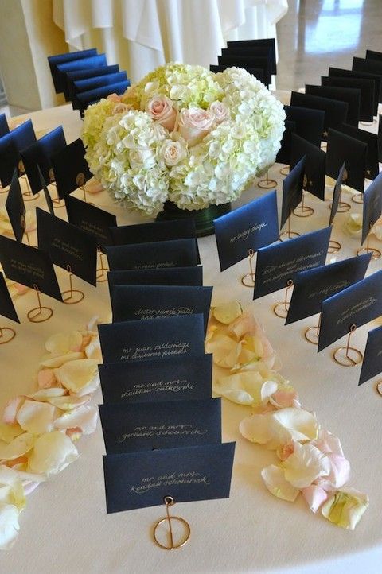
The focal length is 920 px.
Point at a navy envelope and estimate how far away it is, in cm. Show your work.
Position in the image: (167, 476)
Edge pixels: (105, 486), (232, 463)
Size in pixels = sqrt((232 - 105)^2 + (486 - 463)^2) = 129 px
Actual size: about 10.7 cm
Depth = focal length * actual size / size in pixels = 920 * 10.7 / 129 = 76.3 cm
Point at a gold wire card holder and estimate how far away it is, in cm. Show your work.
Position in the image: (170, 532)
Edge pixels: (169, 496), (171, 549)
Size in pixels = sqrt((171 - 169)^2 + (549 - 496)^2) = 53 px
Actual size: about 4.5 cm
Depth = focal length * actual size / size in pixels = 920 * 4.5 / 53 = 78.1 cm
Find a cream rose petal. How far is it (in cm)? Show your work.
Position in the image: (52, 453)
Edge pixels: (29, 468), (71, 440)
Size in pixels = sqrt((71 - 29)^2 + (468 - 440)^2) = 50 px
Actual size: about 4.6 cm
Depth = focal length * actual size / size in pixels = 920 * 4.6 / 50 = 84.6 cm
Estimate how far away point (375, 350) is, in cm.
85.8
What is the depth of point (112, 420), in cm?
78.6
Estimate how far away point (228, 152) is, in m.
1.054
